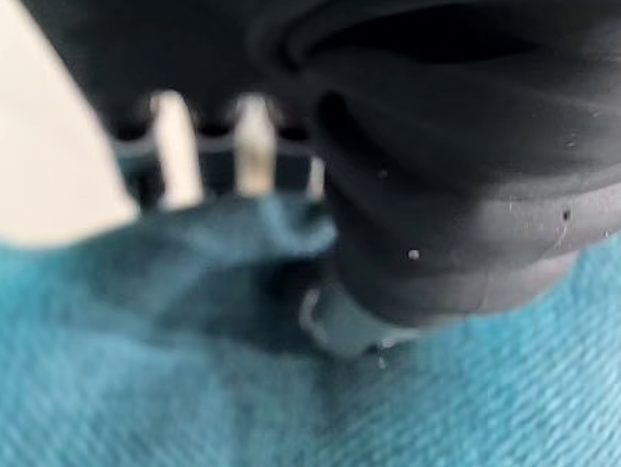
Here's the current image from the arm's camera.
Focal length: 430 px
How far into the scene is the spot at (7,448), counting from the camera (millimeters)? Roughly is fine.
Around 78 mm
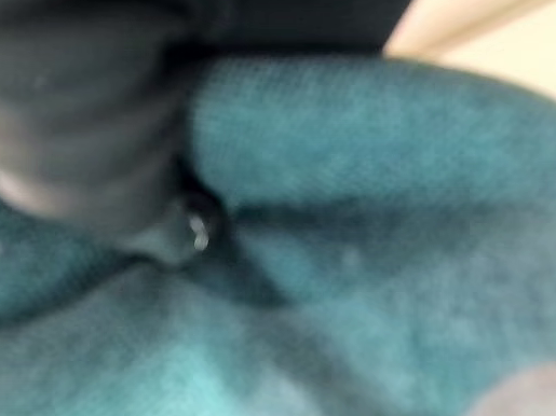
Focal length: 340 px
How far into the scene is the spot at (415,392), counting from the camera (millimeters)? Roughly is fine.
Around 104 mm
